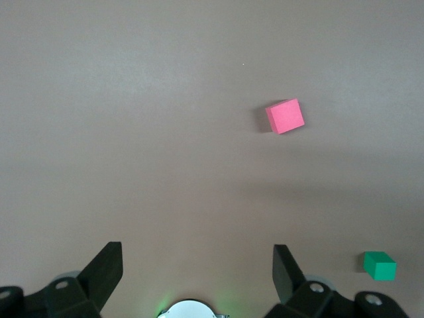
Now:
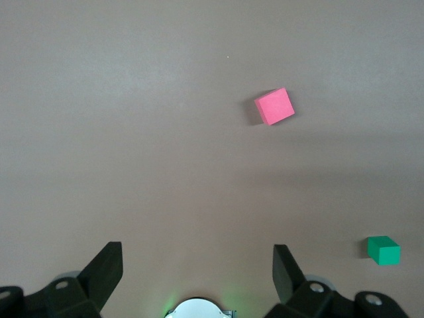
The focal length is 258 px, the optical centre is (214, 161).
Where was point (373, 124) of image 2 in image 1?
[379, 142]
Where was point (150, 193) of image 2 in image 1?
[154, 191]
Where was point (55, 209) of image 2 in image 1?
[58, 200]
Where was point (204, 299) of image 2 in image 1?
[198, 301]
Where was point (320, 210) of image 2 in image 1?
[320, 221]
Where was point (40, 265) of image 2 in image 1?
[36, 255]
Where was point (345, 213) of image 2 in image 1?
[345, 226]
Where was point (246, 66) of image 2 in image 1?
[260, 75]
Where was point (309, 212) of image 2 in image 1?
[310, 222]
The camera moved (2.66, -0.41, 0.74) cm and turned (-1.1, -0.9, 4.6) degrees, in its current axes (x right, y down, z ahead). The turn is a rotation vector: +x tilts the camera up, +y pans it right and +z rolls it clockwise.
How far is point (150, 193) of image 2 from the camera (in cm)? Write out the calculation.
Same point in image 1: (154, 191)
Lens distortion: small
Without the rotation = (154, 191) rotated by (1.1, 0.9, -4.6) degrees = (161, 190)
Disparity in x = 161 - 150 = 11 px
Pixels from centre = 161 - 214 = -53 px
Depth = (focal length * move right - pixels from centre * move ahead) / disparity = (258 * 2.66 - (-53) * 0.74) / 11 = (686.28 - (-39.22)) / 11 = 725.5 / 11 = 66.0 cm
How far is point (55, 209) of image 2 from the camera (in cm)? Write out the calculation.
Same point in image 1: (58, 200)
Lens distortion: small
Without the rotation = (58, 200) rotated by (1.1, 0.9, -4.6) degrees = (67, 207)
Disparity in x = 67 - 55 = 12 px
Pixels from centre = 67 - 214 = -147 px
Depth = (focal length * move right - pixels from centre * move ahead) / disparity = (258 * 2.66 - (-147) * 0.74) / 12 = (686.28 - (-108.78)) / 12 = 795.06 / 12 = 66.3 cm
